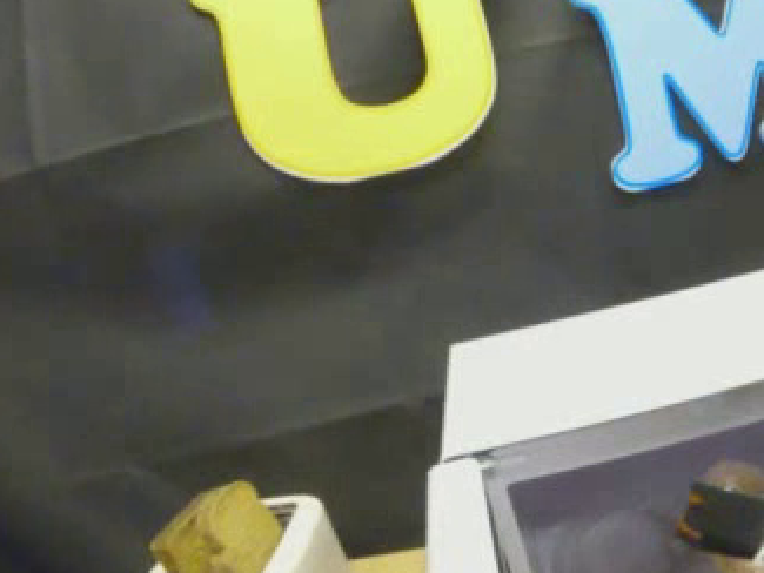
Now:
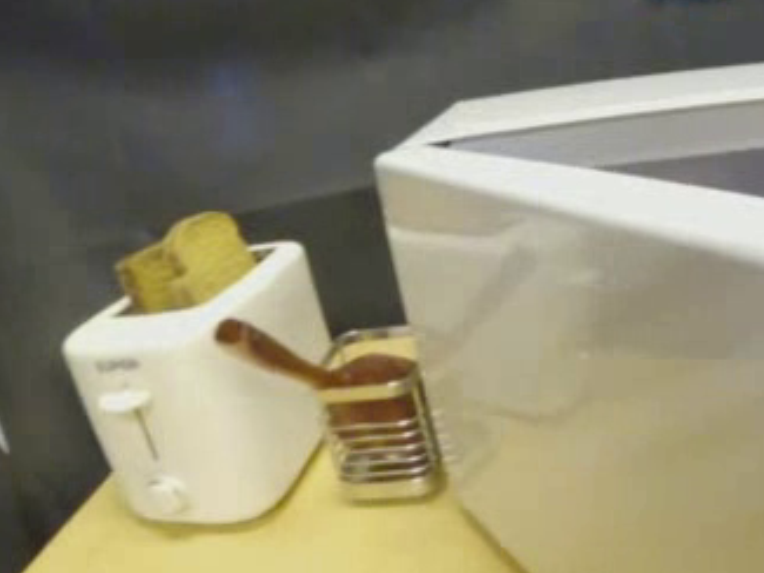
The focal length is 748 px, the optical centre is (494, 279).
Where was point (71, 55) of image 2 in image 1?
[40, 283]
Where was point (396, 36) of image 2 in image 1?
[372, 259]
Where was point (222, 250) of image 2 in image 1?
[249, 519]
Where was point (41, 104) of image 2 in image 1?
[14, 334]
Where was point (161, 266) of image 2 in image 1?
[195, 542]
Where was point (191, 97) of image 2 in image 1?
[171, 328]
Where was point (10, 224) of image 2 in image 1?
out of view
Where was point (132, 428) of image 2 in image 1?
out of view
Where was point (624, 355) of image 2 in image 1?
out of view
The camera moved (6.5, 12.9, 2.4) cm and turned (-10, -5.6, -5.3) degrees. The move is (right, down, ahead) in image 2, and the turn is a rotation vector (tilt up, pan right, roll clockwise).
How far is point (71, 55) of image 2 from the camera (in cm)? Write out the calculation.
Match in image 1: (40, 283)
Lens distortion: too large to triangulate
Estimated depth ≈ 74.1 cm
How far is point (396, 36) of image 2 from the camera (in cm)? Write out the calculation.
Match in image 1: (372, 259)
Lens distortion: too large to triangulate
Estimated depth ≈ 78.8 cm
